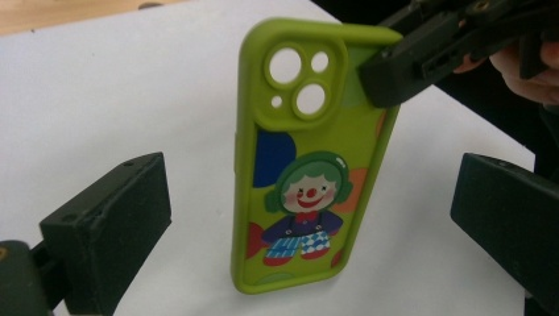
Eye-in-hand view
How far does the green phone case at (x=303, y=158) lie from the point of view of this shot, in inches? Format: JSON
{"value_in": 5.3}
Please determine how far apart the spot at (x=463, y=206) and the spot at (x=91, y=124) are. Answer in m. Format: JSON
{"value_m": 0.255}
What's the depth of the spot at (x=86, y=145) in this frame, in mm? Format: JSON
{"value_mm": 217}
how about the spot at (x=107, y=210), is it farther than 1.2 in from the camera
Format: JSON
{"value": true}
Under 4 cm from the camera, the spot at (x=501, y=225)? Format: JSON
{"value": false}
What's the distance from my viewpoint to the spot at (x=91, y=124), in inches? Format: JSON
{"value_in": 9.0}
